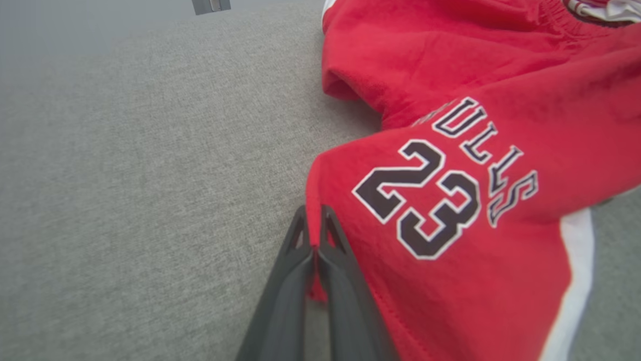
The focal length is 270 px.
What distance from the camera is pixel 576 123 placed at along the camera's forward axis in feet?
0.404

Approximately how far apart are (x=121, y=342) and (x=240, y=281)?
0.150 ft

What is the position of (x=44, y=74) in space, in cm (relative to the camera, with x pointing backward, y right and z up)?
(-19.3, -20.6, 8.0)

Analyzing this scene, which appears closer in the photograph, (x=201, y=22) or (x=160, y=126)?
(x=160, y=126)

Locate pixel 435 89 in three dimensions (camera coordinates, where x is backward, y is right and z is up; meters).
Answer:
(-0.146, 0.062, 0.049)

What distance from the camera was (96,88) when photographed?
0.178 m

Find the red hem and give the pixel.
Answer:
(313, 242)

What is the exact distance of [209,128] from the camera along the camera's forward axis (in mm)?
154

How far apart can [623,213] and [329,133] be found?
0.590 feet

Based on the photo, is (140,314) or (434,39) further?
(434,39)

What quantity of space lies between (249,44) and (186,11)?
40.6cm

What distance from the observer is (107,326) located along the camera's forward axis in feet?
0.303

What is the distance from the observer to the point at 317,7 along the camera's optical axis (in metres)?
0.283

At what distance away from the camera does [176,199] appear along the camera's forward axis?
0.124 metres

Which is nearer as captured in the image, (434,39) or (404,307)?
(404,307)

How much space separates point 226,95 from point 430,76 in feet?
0.404

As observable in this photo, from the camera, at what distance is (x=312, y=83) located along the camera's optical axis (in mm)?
184

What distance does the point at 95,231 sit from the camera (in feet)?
0.372
